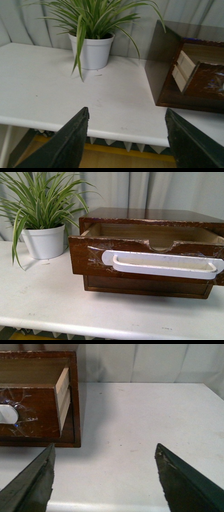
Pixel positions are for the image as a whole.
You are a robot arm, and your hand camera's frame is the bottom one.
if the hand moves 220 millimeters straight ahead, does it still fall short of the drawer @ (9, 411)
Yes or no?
no

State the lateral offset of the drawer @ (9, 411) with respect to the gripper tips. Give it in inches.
left by 4.3

